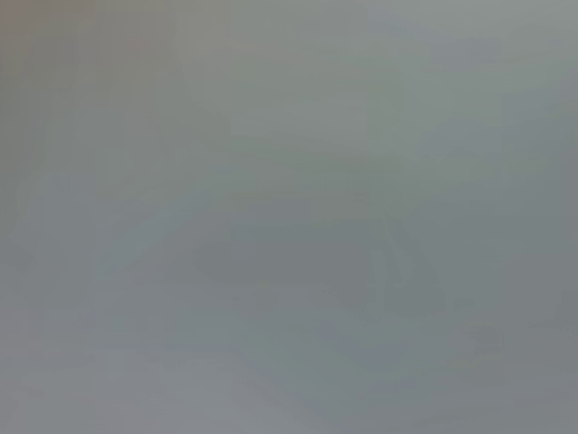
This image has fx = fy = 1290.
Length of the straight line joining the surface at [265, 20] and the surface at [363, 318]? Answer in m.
About 0.074 m apart.
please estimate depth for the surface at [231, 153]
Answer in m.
It's 0.290 m away.
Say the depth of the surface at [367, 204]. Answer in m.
Maybe 0.287 m.
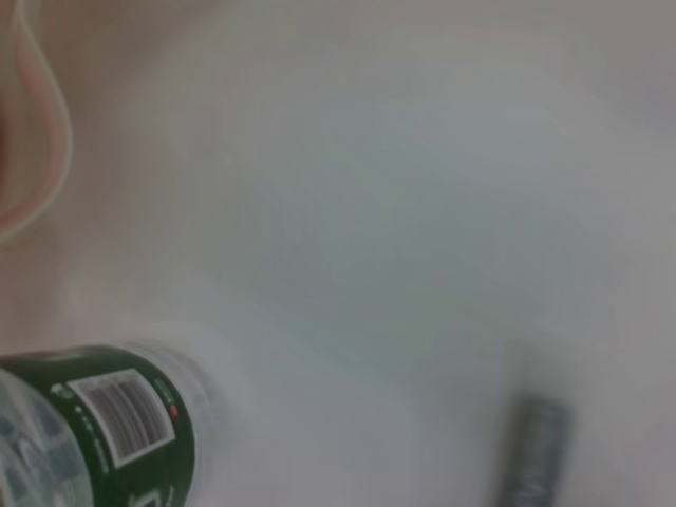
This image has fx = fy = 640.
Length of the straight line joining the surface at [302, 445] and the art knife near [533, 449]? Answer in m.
About 0.066 m apart.
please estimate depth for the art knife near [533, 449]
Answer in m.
It's 0.181 m away.
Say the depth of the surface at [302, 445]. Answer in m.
Maybe 0.192 m.
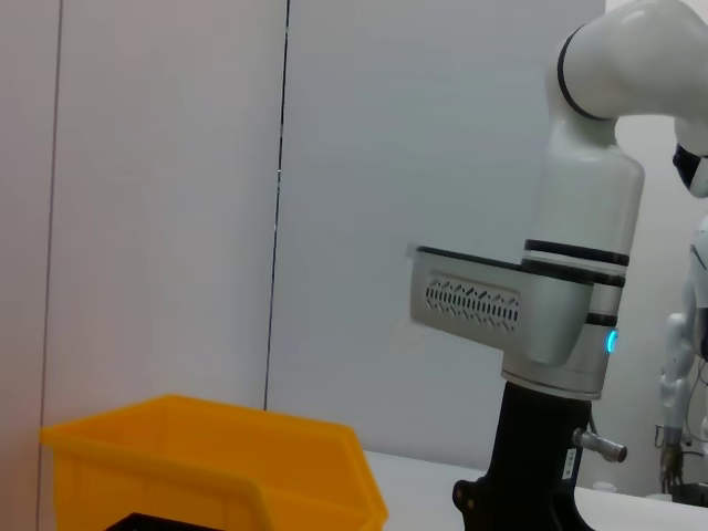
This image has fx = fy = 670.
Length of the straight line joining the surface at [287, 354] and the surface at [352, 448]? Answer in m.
About 0.393 m apart.
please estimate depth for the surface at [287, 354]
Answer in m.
It's 0.903 m away.
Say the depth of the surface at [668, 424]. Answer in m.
Maybe 2.173 m.
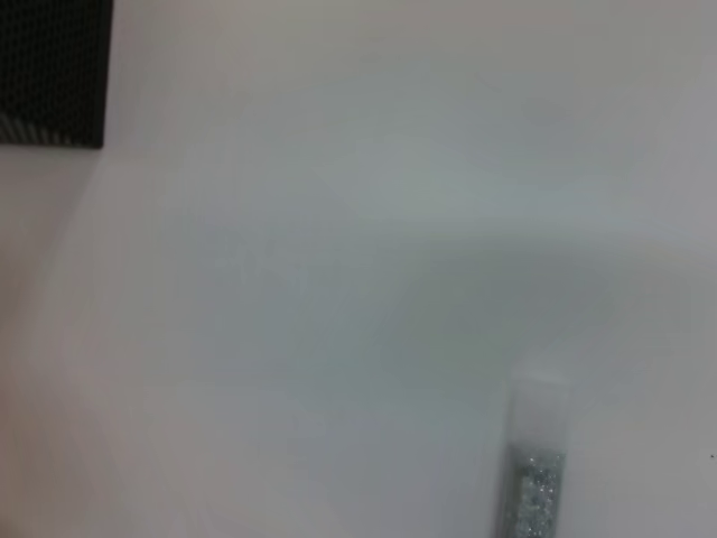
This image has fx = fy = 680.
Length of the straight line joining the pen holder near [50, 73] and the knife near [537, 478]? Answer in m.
About 0.163 m apart.
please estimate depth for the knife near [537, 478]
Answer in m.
It's 0.184 m away.
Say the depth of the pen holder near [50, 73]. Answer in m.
Maybe 0.171 m.
